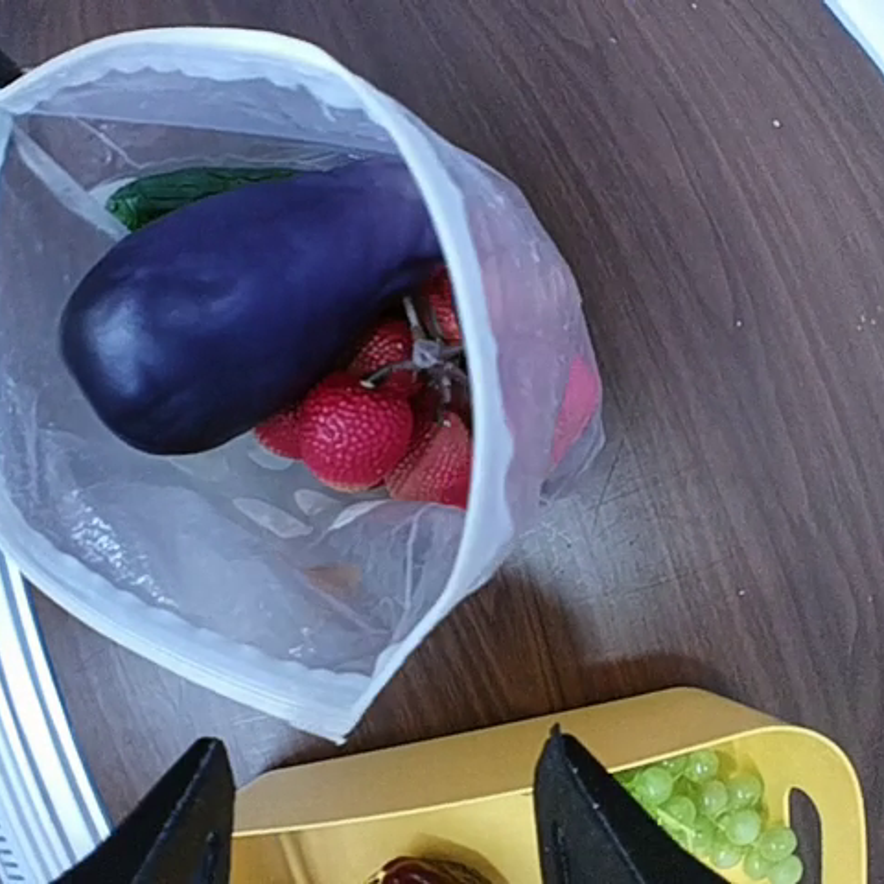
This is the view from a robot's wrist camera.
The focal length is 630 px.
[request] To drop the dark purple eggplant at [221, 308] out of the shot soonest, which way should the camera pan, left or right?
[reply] Right
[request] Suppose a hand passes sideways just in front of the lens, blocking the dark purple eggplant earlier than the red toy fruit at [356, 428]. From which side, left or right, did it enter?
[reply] Left
